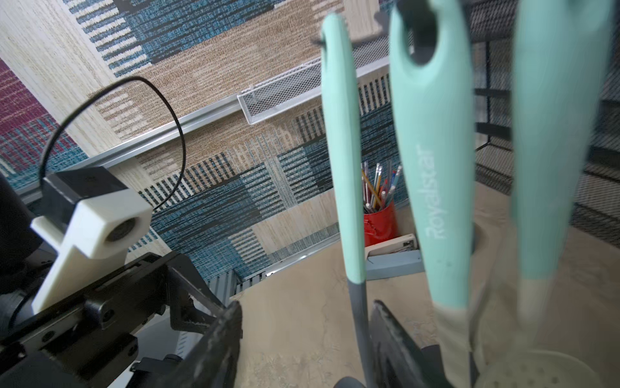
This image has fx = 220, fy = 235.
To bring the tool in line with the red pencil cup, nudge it right.
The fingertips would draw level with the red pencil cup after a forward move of 32.0 cm.
